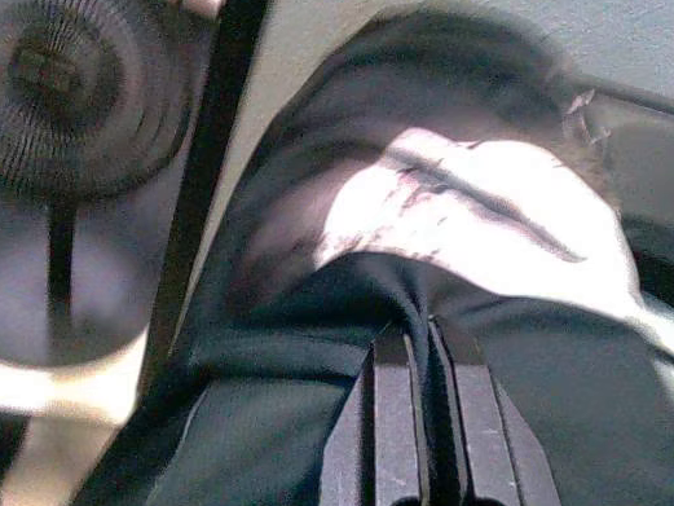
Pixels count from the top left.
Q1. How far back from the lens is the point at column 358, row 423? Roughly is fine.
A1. Close to 78 millimetres.

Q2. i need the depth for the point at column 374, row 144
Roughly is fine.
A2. The point at column 374, row 144 sits about 192 millimetres away.

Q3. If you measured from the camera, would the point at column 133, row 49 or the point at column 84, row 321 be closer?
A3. The point at column 133, row 49 is nearer the lens.

